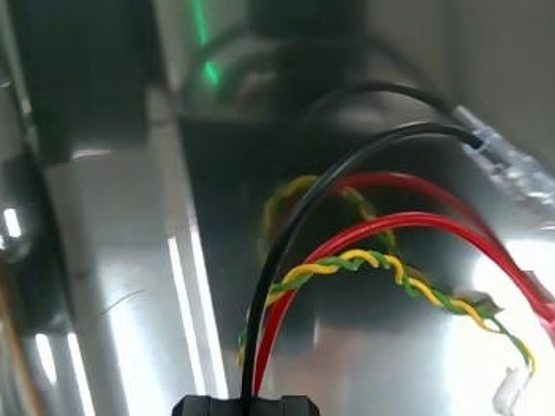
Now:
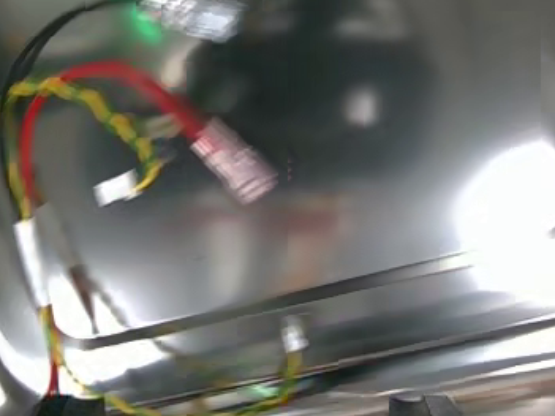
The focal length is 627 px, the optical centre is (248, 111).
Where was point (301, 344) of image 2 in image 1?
out of view
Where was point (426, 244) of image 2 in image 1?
out of view
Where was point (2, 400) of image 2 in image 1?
out of view
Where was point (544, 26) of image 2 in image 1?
out of view
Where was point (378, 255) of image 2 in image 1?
out of view
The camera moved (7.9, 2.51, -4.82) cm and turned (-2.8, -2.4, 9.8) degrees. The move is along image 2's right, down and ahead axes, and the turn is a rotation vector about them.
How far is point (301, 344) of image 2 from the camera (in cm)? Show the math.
Same point in image 1: out of view, so can't triangulate
Depth by eye ≈ 17.7 cm
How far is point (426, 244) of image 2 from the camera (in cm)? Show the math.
Same point in image 1: out of view, so can't triangulate
Depth by eye ≈ 16.4 cm
